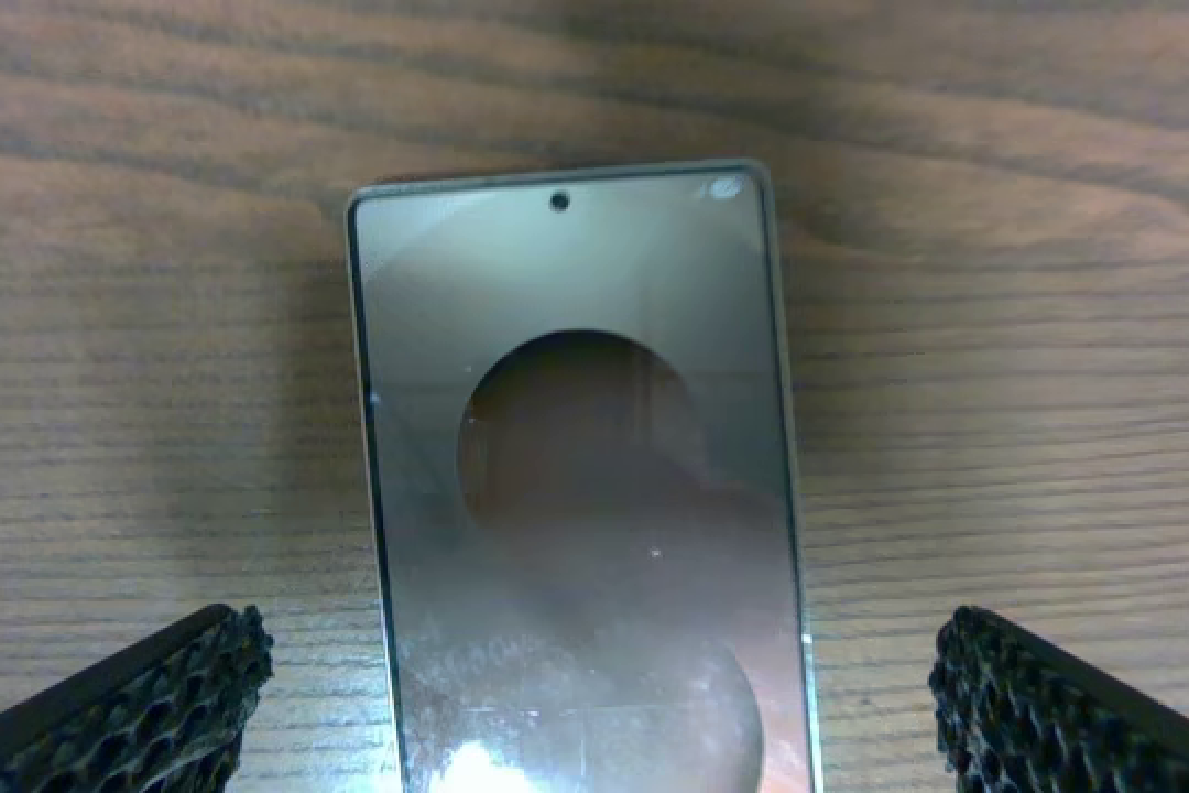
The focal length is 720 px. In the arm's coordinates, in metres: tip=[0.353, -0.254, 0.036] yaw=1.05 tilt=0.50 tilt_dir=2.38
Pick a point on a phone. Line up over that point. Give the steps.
Phone: at (577, 441)
Going straight down, the gripper lands at: (569, 587)
Error right in the picture ~ 0.001 m
Error up in the picture ~ 0.026 m
Picture right, in the arm's axes = (cos(yaw), sin(yaw)) = (cos(1.05), sin(1.05)) = (0.498, 0.867)
Picture up, in the arm's axes = (-sin(yaw), cos(yaw)) = (-0.867, 0.498)
Move = error right * picture right + error up * picture up = 0.001 * (0.498, 0.867) + 0.026 * (-0.867, 0.498) = (-0.022, 0.014) m
Target = tip + move = (0.353, -0.254) + (-0.022, 0.014) = (0.331, -0.240) m
Distance to move = sqrt((-0.022)**2 + 0.014**2) = 0.026 m
Lined up already (within 0.02 m)? 0.026 >= 0.02, so no
